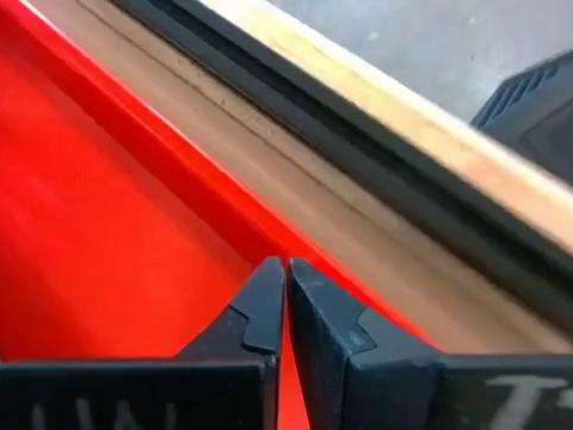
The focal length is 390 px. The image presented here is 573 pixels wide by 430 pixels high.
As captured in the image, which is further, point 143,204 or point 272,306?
point 143,204

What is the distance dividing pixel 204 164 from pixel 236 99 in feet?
0.17

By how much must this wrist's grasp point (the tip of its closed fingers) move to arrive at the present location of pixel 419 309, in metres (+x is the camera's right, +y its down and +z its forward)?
(0.052, 0.019, 0.051)

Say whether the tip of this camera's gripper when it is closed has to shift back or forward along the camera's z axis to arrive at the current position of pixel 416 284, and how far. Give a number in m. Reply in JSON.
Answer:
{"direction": "forward", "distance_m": 0.052}

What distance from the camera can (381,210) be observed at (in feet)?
0.56

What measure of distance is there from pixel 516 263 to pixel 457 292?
2.3 cm

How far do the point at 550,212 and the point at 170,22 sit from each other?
19.2 centimetres

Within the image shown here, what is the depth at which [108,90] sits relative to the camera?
0.538 ft

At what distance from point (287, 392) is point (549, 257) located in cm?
11.2

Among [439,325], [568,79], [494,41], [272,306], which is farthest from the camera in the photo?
[494,41]

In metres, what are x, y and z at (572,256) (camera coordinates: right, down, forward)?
(0.104, 0.015, 0.150)

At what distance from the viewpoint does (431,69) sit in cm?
111.0

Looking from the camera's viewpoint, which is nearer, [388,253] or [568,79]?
[388,253]

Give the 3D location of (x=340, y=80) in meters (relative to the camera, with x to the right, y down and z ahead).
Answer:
(0.024, -0.061, 0.179)

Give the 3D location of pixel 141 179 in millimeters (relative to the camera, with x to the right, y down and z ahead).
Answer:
(-68, -17, 177)

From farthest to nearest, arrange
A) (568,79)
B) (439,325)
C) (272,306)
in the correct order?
(568,79), (439,325), (272,306)

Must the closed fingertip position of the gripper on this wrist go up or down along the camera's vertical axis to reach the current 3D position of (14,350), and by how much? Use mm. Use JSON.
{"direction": "down", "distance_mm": 44}

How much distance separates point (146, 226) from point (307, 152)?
0.08 metres

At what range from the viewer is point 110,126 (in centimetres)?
17.9

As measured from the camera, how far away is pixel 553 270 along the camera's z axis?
0.499 feet

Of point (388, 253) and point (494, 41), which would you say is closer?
point (388, 253)

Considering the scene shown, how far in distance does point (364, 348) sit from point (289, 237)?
0.08 m

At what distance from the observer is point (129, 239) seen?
0.17 m

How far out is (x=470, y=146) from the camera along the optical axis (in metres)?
0.17

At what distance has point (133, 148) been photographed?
175mm

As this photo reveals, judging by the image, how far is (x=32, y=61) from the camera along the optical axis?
201 millimetres

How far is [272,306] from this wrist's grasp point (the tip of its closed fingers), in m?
0.03
